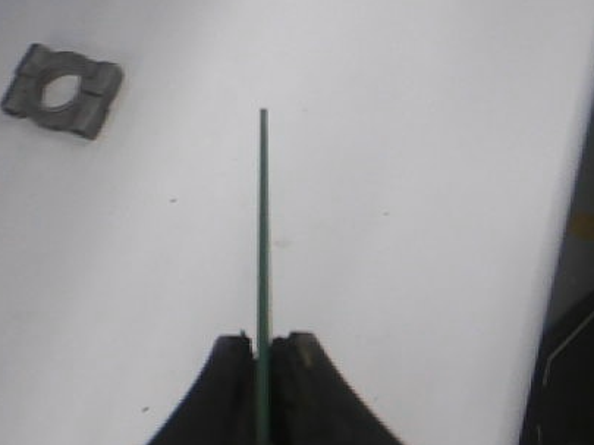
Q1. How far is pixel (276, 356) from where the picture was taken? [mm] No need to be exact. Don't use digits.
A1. One hundred seven millimetres

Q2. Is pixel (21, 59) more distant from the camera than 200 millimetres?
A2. Yes

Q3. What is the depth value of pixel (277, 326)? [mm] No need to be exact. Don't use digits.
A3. Two hundred ninety-six millimetres

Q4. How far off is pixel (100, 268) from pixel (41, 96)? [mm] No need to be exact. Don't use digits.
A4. Ninety-three millimetres

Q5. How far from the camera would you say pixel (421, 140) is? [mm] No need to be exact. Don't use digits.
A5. Three hundred eighteen millimetres

